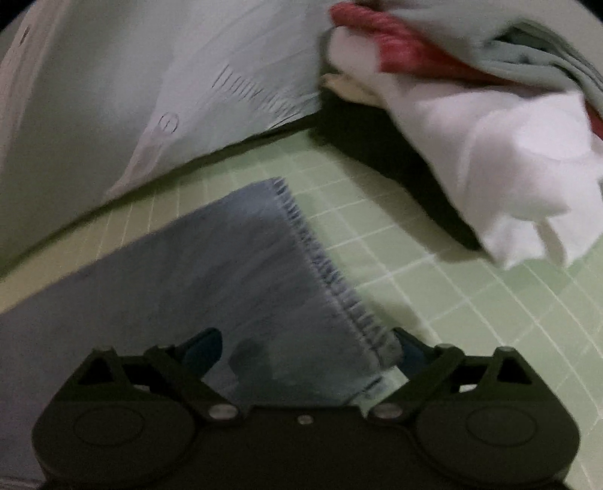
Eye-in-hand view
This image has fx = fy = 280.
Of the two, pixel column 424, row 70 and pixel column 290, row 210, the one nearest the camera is pixel column 424, row 70.
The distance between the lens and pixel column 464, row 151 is 12.7cm.
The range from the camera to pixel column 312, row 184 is 30.1cm.
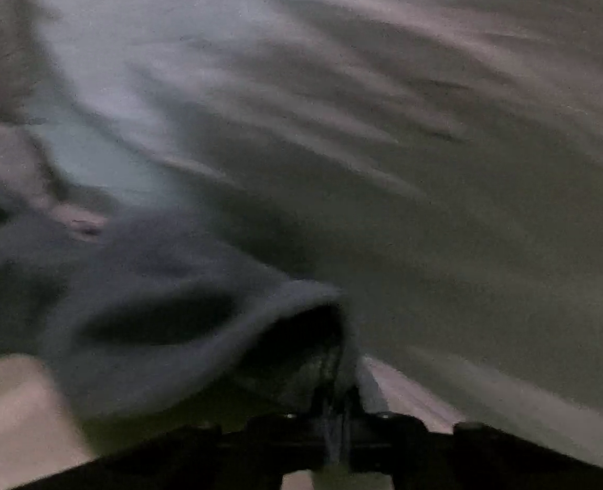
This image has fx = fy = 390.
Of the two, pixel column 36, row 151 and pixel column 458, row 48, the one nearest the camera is pixel column 458, row 48.
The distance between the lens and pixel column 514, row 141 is 12.4cm.
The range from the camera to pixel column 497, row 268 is 14.3cm.
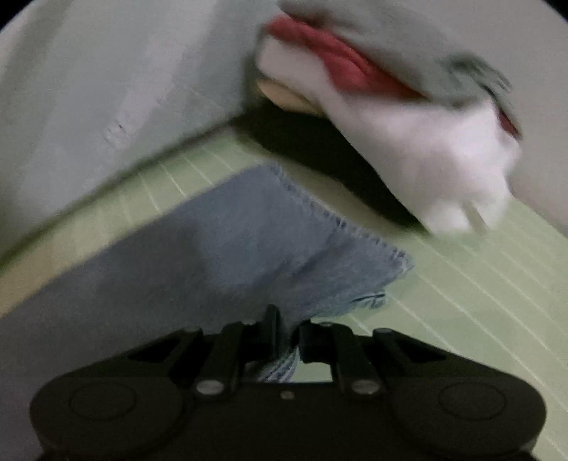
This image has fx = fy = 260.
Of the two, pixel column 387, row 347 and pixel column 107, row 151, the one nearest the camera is pixel column 387, row 347.
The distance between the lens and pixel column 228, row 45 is 24.2cm.
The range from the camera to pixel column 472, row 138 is 16.4cm.
